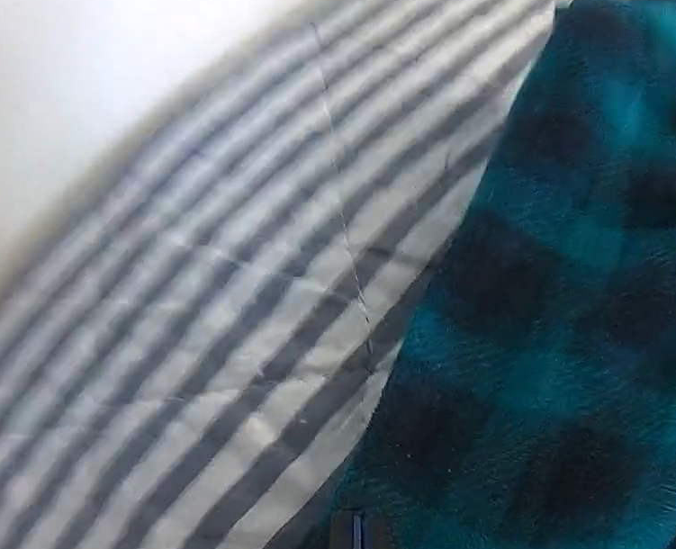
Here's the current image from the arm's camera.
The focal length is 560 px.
<question>Is pixel (579, 75) in excess of 90 millimetres from the lens?</question>
<answer>yes</answer>
<question>What's the depth to pixel (31, 316) (mm)?</question>
<answer>204 millimetres</answer>
<question>Measured from the camera, is pixel (170, 31) farther than pixel (492, 192)?</question>
<answer>yes</answer>
<question>What's the camera's distance to pixel (520, 530) (mm)?</question>
<answer>120 millimetres</answer>
